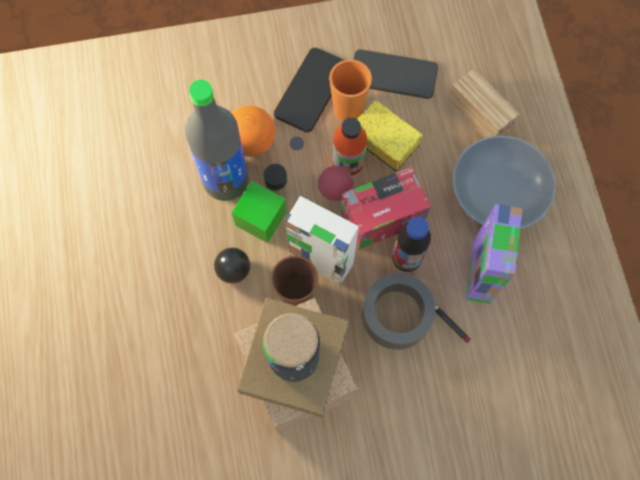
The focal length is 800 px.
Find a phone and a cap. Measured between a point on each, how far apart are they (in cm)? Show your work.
Phone: at (308, 91), depth: about 135.9 cm
Cap: at (275, 177), depth: about 129.3 cm
Offset in the image plane: about 16.0 cm
Depth offset = 135.9 - 129.3 = 6.6 cm
Total distance = sqrt(offset in the image plane^2 + depth offset^2) = sqrt(16.0^2 + 6.6^2) = 17.3 cm
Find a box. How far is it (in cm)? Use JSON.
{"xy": [494, 254], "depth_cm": 110.0}
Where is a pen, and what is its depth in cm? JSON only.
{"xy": [452, 324], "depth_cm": 123.3}
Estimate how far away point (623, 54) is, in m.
2.296
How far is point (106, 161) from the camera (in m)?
1.326
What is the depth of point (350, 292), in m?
1.258
